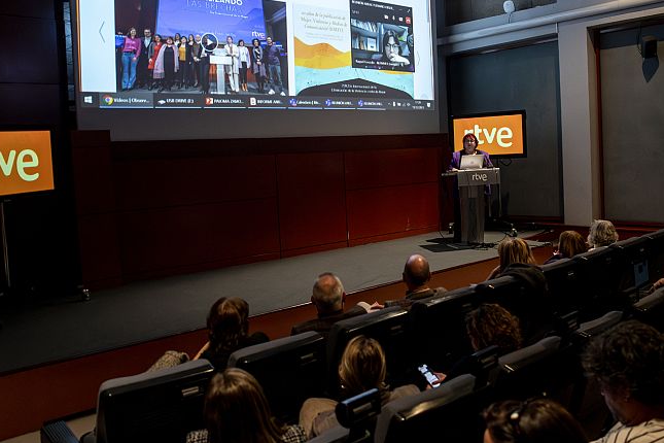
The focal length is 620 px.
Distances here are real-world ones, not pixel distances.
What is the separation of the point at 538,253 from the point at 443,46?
366cm

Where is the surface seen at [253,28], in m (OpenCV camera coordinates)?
(-0.75, -1.86, 5.87)

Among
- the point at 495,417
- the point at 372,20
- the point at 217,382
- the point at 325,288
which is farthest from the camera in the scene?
the point at 372,20

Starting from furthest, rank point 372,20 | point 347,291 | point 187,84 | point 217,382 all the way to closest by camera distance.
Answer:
point 372,20, point 187,84, point 347,291, point 217,382

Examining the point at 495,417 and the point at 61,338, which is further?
the point at 61,338

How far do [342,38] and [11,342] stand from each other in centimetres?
436

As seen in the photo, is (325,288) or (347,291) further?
(347,291)

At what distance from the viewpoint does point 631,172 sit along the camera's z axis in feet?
23.5

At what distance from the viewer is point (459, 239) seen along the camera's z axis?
22.1 ft

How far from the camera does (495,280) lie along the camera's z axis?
3.00 meters

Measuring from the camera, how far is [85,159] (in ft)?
16.4

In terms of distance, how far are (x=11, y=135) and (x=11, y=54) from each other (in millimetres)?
1207

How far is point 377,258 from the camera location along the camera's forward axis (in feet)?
19.9

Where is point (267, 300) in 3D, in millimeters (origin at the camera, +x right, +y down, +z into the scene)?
(-477, 578, 4596)

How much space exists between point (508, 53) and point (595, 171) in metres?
2.00

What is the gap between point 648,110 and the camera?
6.90m

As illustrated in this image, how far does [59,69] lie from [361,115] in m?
3.19

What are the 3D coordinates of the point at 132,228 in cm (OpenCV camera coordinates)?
(-171, 5, 534)

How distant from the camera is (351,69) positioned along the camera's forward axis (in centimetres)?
672

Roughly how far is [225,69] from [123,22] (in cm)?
99

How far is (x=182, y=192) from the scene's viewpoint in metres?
5.60

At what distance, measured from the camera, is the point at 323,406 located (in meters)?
2.20
